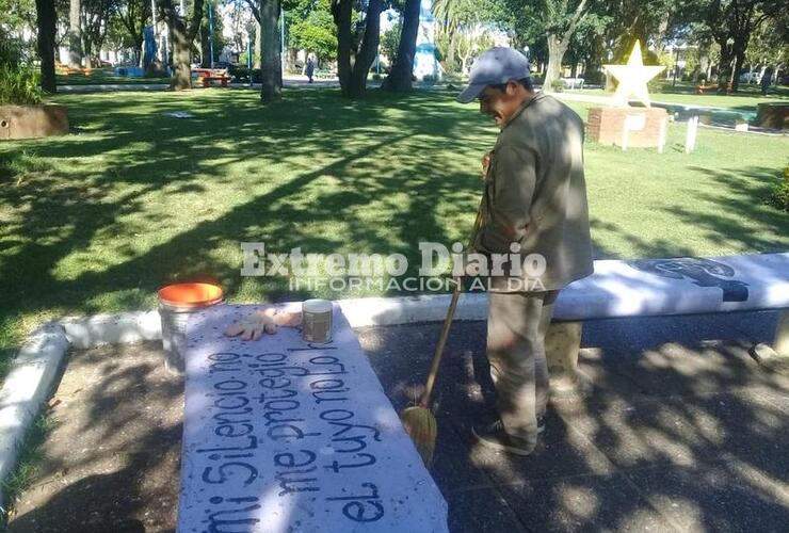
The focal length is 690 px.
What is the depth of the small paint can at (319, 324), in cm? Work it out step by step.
Edges: (316, 298), (316, 344)
Actual size ≈ 22.1 cm
Apparent size = 344 - 298 = 46 px
Depth = focal length · actual size / apparent size = 690 · 22.1 / 46 = 331.5 cm
